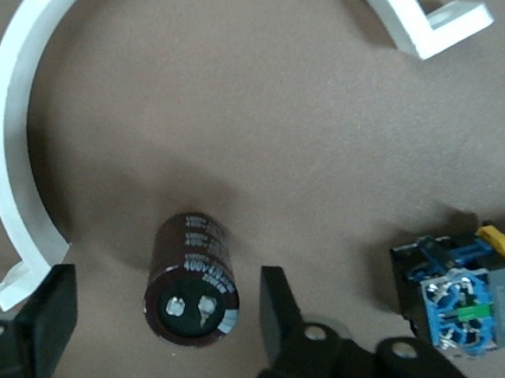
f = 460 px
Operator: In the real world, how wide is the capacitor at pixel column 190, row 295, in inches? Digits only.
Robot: 1.0
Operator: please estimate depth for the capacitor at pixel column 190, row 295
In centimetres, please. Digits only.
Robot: 13.3
